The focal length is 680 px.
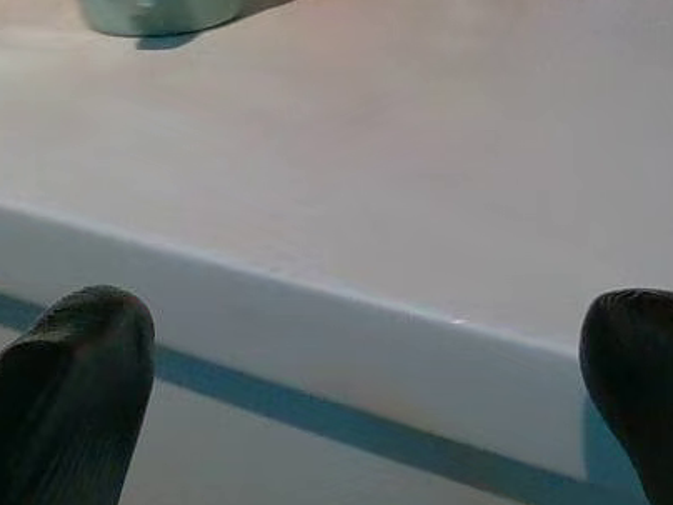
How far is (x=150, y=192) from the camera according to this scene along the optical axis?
0.18 metres

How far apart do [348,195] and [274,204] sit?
2.0 cm

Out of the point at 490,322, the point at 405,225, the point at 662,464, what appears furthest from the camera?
the point at 405,225

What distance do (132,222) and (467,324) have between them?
0.09m

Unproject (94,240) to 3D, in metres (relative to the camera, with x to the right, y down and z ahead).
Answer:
(-0.061, -0.003, 0.168)

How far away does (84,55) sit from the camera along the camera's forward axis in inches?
11.31

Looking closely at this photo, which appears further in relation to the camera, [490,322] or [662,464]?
[490,322]

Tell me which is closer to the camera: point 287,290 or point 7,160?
point 287,290

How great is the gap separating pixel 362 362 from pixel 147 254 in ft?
0.19

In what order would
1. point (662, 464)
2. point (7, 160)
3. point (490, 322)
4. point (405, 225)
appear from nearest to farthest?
point (662, 464) → point (490, 322) → point (405, 225) → point (7, 160)

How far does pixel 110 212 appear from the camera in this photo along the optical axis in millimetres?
173

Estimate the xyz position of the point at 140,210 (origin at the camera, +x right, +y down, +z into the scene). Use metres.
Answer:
(-0.051, -0.011, 0.174)

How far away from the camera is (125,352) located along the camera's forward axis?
9.1 centimetres

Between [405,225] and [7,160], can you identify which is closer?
[405,225]

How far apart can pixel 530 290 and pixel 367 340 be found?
0.119 ft

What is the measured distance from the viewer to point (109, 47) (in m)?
0.29

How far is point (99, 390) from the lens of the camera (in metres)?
0.08

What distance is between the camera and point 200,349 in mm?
170

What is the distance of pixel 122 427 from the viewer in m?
0.09

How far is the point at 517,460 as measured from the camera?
0.488 feet

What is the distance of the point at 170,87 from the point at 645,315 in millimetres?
206

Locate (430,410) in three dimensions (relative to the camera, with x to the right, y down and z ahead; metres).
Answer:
(0.020, 0.035, 0.148)
